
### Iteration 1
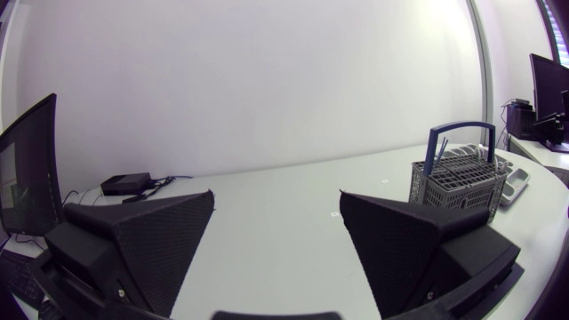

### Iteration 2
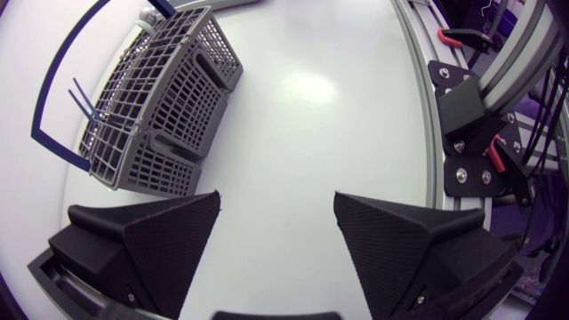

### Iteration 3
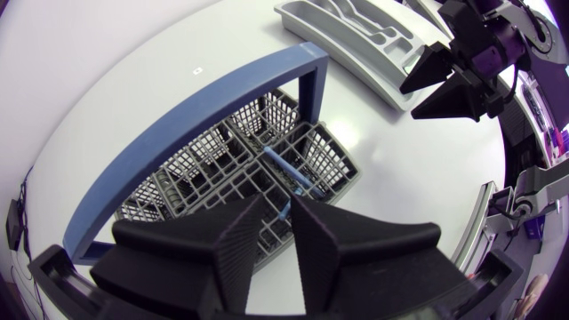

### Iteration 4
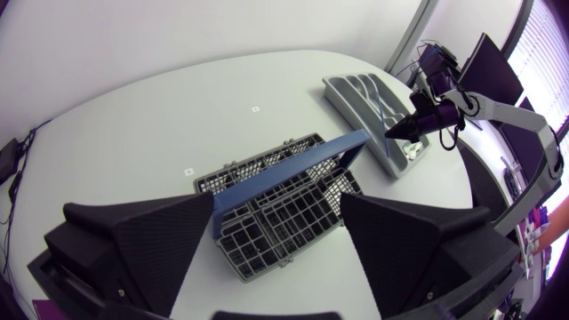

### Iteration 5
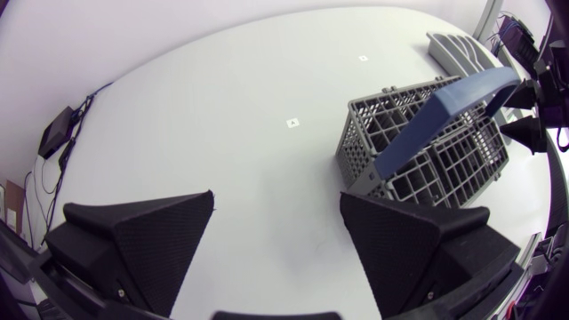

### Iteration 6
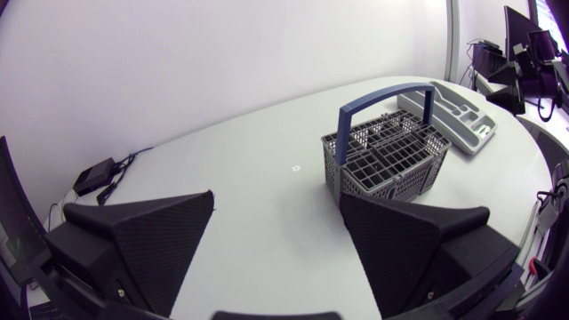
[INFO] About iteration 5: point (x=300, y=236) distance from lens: 24.2 cm
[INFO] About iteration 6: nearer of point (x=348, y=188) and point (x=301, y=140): Point (x=348, y=188)
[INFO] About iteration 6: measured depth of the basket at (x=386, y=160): 27.8 cm
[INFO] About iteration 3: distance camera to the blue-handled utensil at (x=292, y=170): 16.0 cm
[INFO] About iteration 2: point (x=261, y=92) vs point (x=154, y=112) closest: Point (x=154, y=112)
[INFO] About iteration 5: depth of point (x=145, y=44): 43.6 cm
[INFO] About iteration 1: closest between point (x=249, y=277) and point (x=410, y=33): Point (x=249, y=277)
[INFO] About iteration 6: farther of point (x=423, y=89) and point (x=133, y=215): Point (x=423, y=89)
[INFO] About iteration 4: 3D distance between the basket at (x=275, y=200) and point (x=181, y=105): 37.3 cm
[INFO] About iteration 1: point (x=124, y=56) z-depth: 64.8 cm
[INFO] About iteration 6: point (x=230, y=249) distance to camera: 33.5 cm
